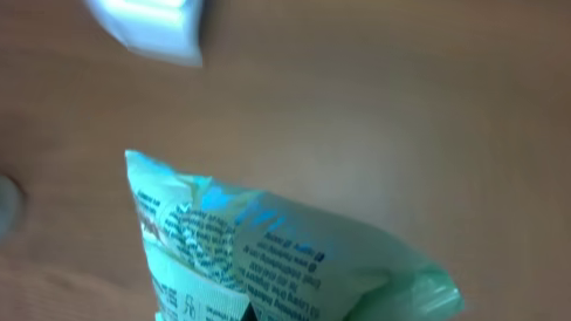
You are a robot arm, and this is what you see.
the spot at pixel <34, 238> camera distance: 0.377 meters
distance between the spot at pixel <554, 277> and the spot at pixel <188, 216>: 0.376 meters
the spot at pixel <259, 151> rearward offset from the spot at pixel <188, 216>: 0.278 meters
camera range to the spot at pixel <554, 277>: 0.335 meters
Distance (the spot at pixel <0, 131>, the spot at pixel <34, 238>): 0.117 meters
the spot at pixel <21, 116> distance from the spot at pixel <259, 151>: 0.246 meters
range to the spot at pixel <21, 116>: 0.405 meters
distance camera to the spot at pixel <57, 135>: 0.398 meters
